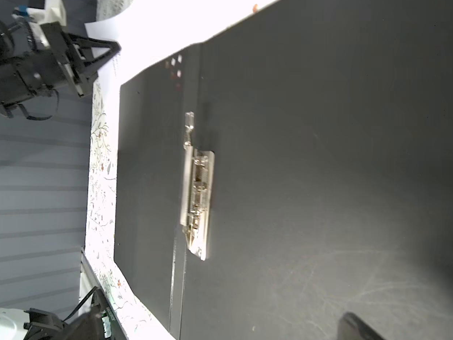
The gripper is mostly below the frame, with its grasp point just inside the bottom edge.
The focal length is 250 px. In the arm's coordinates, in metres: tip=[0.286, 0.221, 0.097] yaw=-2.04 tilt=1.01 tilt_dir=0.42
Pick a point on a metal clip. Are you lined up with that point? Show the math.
Metal clip: at (198, 166)
Where the gripper would land if lowered straight down: (323, 285)
Offset right in the image ≈ -0.116 m
Offset up in the image ≈ 0.083 m
Image right, in the arm's axes = (cos(yaw), sin(yaw)) = (cos(-2.04), sin(-2.04)) = (-0.452, -0.892)
Image up, in the arm's axes = (-sin(yaw), cos(yaw)) = (0.892, -0.452)
Move = offset right · image right + offset up · image up = -0.116 · (-0.452, -0.892) + 0.083 · (0.892, -0.452) = (0.126, 0.066) m
Goal = tip + move = (0.286, 0.221) + (0.126, 0.066) = (0.412, 0.287) m
Distance to move = √(0.126² + 0.066²) = 0.142 m
Lined up (within 0.02 m)? 0.142 ≥ 0.02, so no
